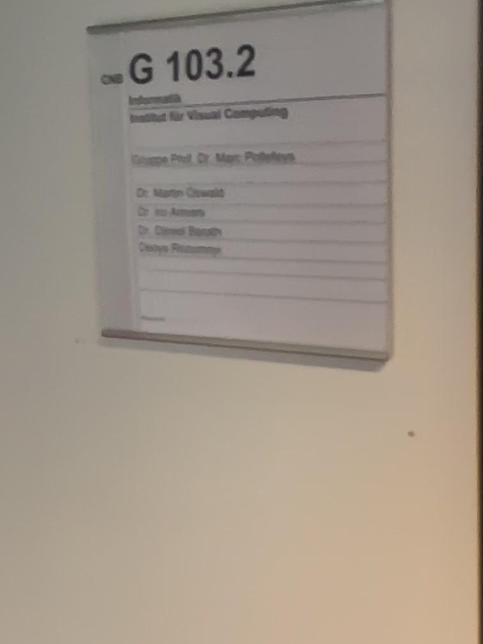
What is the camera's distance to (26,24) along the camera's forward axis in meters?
0.71

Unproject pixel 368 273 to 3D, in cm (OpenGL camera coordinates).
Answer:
(8, 3, -61)

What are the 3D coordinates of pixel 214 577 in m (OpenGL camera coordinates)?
(-0.02, -0.18, -0.71)

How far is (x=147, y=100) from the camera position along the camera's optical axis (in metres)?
0.67

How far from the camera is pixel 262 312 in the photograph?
657mm

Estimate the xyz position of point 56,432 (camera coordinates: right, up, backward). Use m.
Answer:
(-0.14, -0.08, -0.76)

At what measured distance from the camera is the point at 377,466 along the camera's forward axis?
0.64 metres

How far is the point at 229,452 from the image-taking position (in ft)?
2.27

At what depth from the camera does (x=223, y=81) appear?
0.64 meters

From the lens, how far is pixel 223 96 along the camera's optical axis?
2.12 ft

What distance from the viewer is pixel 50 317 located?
0.75 metres

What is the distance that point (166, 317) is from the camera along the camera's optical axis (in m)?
0.69

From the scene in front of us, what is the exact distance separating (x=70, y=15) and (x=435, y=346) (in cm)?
33

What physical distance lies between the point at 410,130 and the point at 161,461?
290mm
